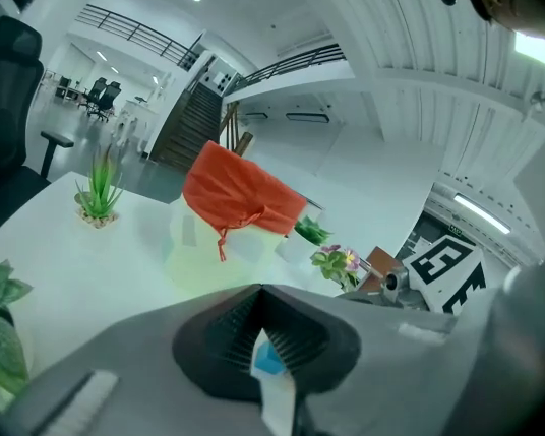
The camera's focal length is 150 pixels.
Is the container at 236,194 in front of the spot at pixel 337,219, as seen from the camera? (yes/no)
Yes.

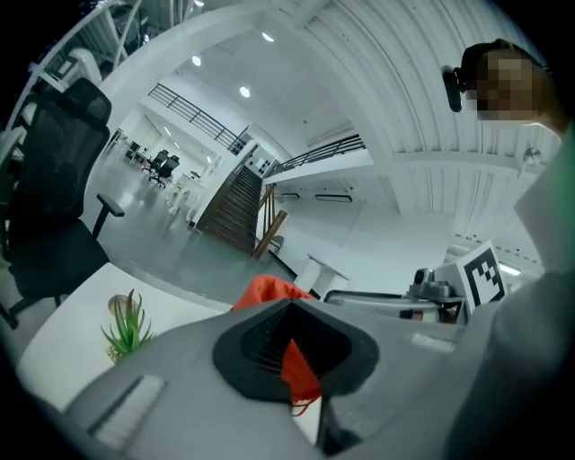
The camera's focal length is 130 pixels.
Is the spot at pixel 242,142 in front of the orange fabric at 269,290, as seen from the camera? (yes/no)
No.

